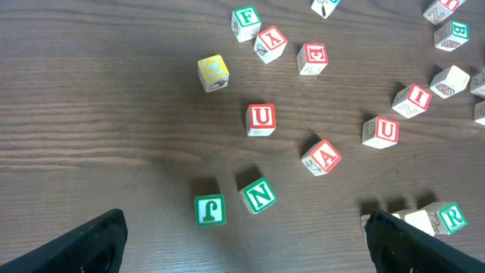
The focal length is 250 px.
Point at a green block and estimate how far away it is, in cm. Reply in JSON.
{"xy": [209, 203], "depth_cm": 25.3}
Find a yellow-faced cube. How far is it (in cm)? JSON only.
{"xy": [211, 65], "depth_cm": 29.7}
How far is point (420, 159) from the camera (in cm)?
33.6
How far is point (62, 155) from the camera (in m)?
0.274
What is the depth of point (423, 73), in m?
0.379
